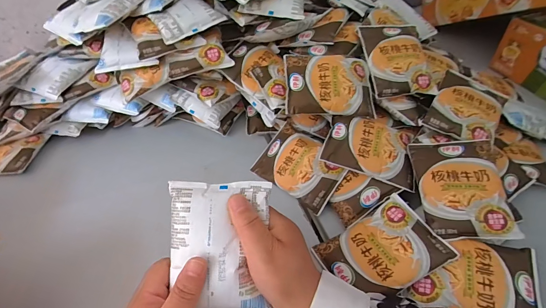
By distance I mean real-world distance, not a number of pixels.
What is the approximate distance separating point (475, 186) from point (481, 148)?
0.181ft

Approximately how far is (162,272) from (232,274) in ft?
0.226

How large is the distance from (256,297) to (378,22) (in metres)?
0.458

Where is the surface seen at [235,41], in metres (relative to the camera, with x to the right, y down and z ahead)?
(-0.064, -0.190, 0.521)

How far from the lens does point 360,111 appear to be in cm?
44.0

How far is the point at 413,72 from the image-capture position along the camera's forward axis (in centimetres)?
45.8

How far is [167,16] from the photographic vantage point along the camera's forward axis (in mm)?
452

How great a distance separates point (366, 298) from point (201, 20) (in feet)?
1.374

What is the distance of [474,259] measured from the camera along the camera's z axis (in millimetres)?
336

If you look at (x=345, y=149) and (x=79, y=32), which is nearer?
(x=345, y=149)

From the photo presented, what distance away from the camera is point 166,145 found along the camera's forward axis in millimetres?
558

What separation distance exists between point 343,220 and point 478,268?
0.506ft

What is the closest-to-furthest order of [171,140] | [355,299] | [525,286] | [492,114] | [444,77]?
1. [355,299]
2. [525,286]
3. [492,114]
4. [444,77]
5. [171,140]

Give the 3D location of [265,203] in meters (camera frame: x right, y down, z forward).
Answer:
(-0.007, 0.048, 0.299)

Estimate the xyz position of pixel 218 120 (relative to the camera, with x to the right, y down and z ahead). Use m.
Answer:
(-0.093, -0.057, 0.520)

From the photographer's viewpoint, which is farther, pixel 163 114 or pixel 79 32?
pixel 163 114

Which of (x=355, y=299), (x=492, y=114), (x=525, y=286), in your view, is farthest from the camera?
(x=492, y=114)

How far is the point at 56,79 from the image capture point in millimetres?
507

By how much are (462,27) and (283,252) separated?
3.253 ft

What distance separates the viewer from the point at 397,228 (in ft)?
1.201

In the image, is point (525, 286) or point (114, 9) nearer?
point (525, 286)

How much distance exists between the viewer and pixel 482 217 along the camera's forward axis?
1.149 feet

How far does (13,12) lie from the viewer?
621 millimetres
